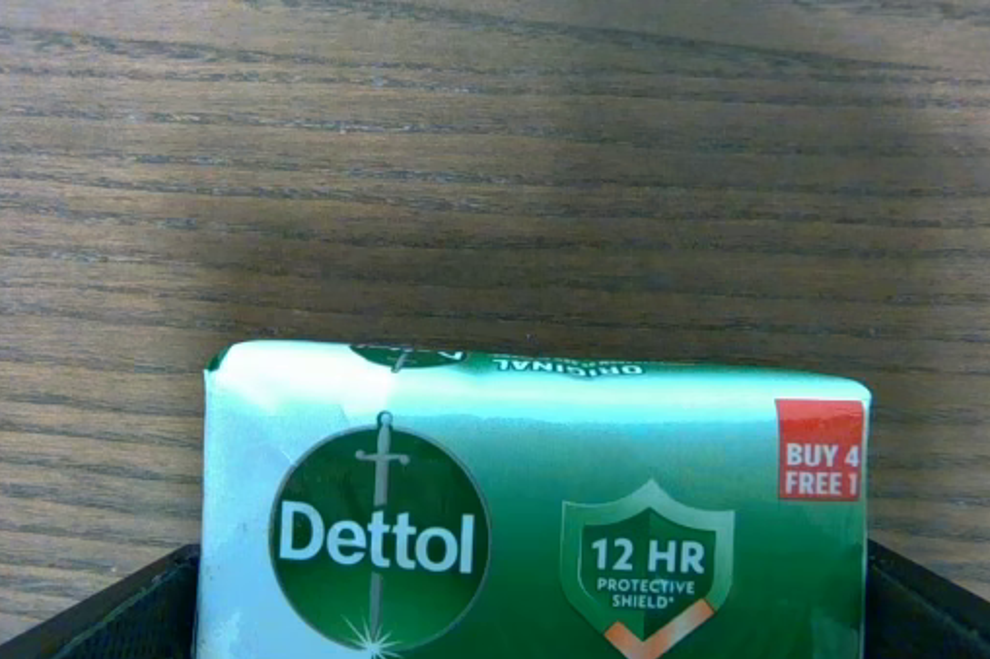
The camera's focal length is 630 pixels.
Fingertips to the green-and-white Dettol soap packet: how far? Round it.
0.02 meters
